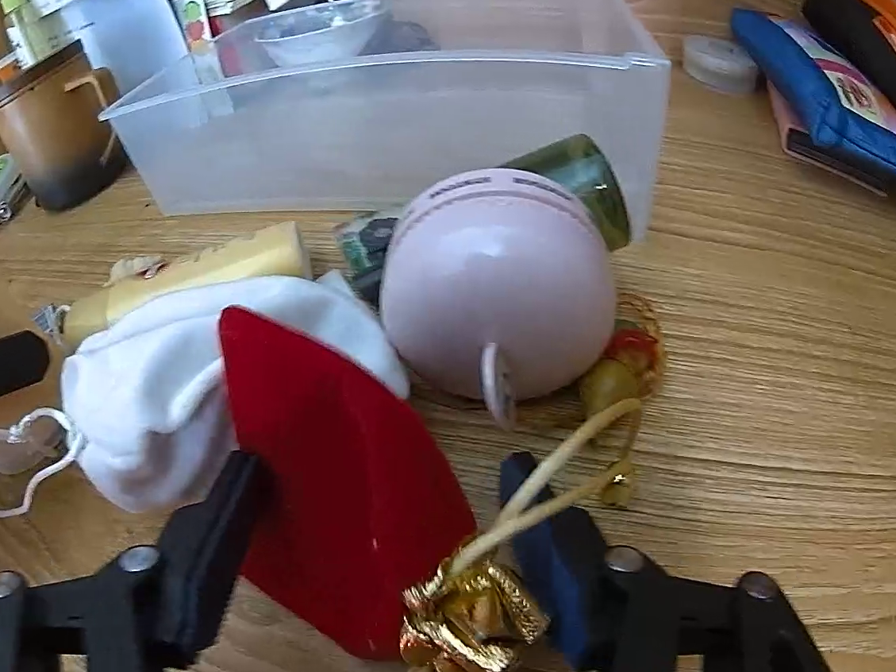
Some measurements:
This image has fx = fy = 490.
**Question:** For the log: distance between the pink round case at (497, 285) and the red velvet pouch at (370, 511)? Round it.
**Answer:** 5 cm

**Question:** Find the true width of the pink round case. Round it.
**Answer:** 6 cm

